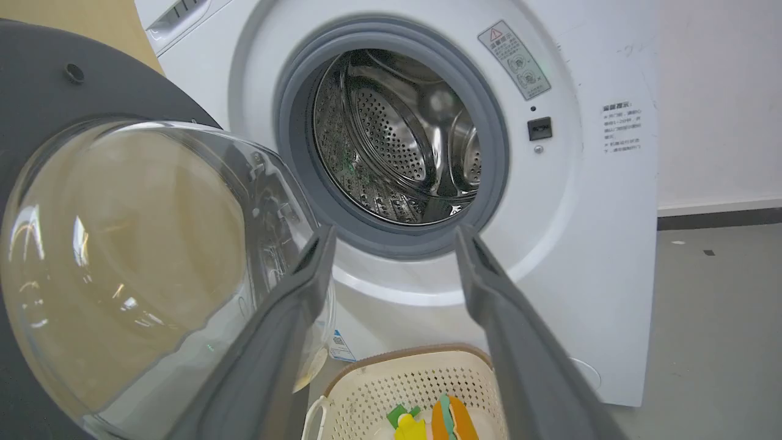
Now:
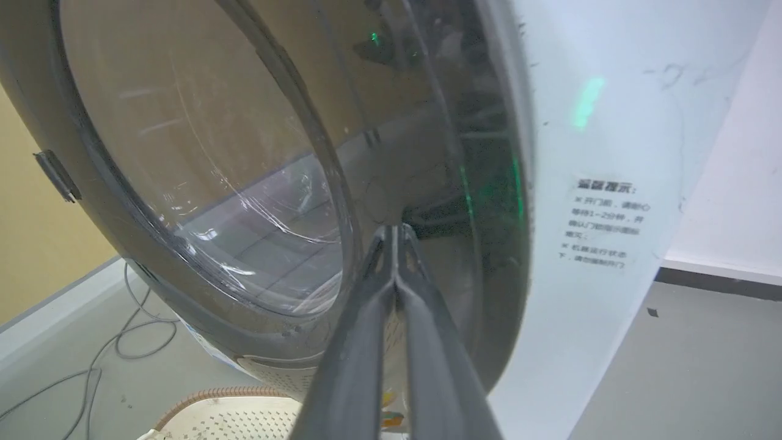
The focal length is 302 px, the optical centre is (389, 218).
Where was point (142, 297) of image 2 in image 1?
hidden
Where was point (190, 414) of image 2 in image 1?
[345, 384]
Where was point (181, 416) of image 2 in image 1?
[339, 385]
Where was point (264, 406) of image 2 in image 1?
[407, 368]
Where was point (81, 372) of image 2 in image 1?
hidden
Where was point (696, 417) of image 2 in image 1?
out of view
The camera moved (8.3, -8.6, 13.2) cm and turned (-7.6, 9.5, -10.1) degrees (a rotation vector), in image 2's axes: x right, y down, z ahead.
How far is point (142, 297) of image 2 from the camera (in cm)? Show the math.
In image 1: hidden, so can't triangulate
Depth ≈ 85.4 cm
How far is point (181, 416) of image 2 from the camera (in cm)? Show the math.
In image 1: (339, 385)
Lens distortion: too large to triangulate
Depth ≈ 41.9 cm
